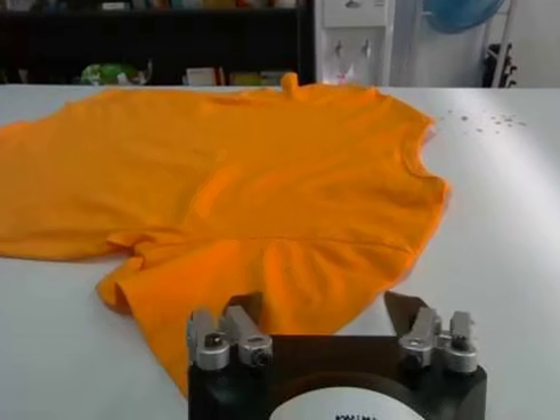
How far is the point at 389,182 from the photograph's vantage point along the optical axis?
0.34 meters

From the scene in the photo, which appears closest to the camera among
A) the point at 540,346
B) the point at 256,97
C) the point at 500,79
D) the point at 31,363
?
the point at 540,346

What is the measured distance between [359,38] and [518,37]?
816 millimetres

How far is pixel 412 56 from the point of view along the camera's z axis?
5.485ft

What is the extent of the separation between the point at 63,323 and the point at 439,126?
44.1 cm

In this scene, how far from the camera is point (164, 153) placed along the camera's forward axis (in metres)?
0.44

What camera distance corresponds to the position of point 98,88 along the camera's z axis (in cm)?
72.1

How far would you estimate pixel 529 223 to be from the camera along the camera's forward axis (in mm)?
282

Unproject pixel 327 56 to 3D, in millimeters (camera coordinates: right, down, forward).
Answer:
(194, -614, 1485)

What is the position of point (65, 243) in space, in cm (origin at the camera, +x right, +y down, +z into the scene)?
(-16.6, 2.6, 30.1)

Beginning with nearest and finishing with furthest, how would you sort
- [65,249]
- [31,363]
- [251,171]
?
[31,363] → [65,249] → [251,171]

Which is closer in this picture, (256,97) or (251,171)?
(251,171)

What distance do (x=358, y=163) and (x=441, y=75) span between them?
1.66 metres

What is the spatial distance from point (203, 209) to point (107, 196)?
10.1cm

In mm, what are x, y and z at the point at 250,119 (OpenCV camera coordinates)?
(-40, -125, 519)

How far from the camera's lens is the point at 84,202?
1.158 ft

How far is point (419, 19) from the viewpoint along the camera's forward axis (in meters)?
1.42

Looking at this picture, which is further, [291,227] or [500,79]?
[500,79]

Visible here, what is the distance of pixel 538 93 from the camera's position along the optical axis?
1.815 ft

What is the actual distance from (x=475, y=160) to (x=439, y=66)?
5.253 feet

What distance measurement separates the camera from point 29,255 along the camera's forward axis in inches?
11.56

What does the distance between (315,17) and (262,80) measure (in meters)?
0.48

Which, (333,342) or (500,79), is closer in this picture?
(333,342)
